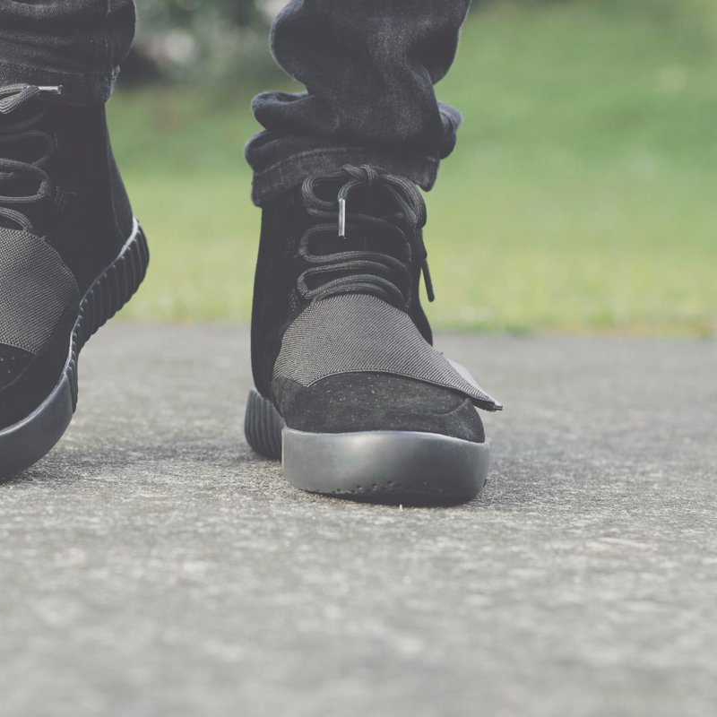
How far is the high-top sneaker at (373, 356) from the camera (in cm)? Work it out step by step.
Opposite edges: (368, 165), (368, 502)
Actual size across the view ~ 18.2 cm
Apparent size = 502 - 165 = 337 px
Focal length ~ 2970 px
Distance = focal length * actual size / apparent size = 2970 * 18.2 / 337 = 160.4 cm
